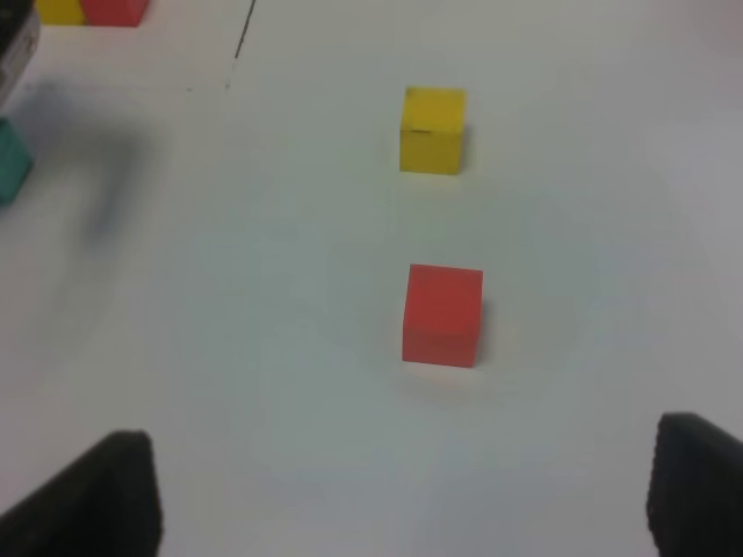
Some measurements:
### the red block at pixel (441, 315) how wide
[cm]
Roughly 4.1 cm

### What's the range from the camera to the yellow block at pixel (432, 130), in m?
Roughly 0.451 m

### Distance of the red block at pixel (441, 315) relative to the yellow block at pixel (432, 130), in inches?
Roughly 5.5 in

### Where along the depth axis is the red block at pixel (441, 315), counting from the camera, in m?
Roughly 0.371 m

